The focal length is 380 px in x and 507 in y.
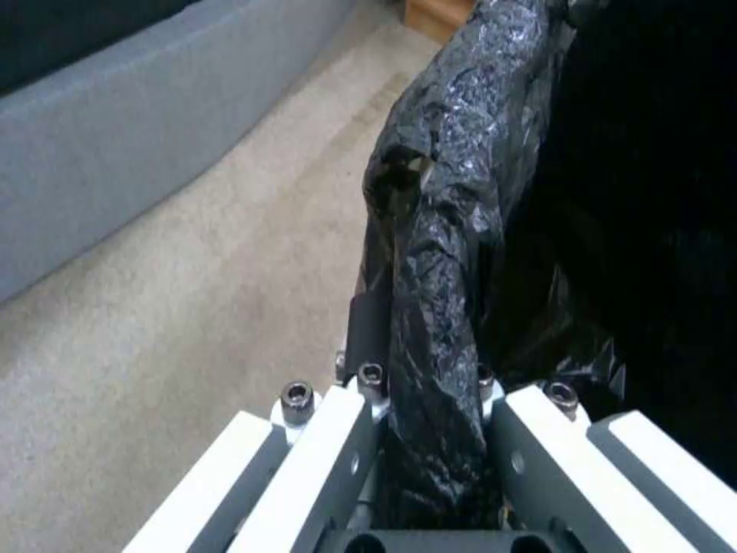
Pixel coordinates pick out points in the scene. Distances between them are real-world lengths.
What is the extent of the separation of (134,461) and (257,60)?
50.7cm

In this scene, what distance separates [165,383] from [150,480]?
8.7 centimetres

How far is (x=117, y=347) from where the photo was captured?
0.462 meters

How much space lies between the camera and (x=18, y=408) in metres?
0.407

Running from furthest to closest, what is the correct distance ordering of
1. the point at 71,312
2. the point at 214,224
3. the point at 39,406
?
the point at 214,224 > the point at 71,312 > the point at 39,406

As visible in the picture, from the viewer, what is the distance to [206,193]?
0.609m

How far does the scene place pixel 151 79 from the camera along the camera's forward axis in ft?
1.588

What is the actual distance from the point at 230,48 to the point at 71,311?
1.181ft

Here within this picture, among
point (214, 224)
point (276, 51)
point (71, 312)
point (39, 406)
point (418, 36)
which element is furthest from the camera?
point (418, 36)

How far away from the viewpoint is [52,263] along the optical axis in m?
0.480

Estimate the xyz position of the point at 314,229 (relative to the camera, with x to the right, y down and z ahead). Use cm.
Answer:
(-9.4, -6.4, 62.1)

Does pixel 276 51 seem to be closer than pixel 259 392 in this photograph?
No

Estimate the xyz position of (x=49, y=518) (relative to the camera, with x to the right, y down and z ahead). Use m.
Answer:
(-0.316, 0.175, 0.365)

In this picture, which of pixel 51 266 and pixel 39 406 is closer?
pixel 39 406

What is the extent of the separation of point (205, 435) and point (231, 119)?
40.3cm

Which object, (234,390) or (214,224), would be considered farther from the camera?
(214,224)

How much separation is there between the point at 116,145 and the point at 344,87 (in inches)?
19.44

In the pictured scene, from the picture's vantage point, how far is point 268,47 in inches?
26.44

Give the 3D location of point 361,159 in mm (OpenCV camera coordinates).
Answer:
(-20, -179, 739)

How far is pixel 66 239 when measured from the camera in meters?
0.480

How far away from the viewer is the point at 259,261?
567mm

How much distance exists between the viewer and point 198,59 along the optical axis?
53.7 centimetres

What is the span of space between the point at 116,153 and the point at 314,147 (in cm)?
33.2
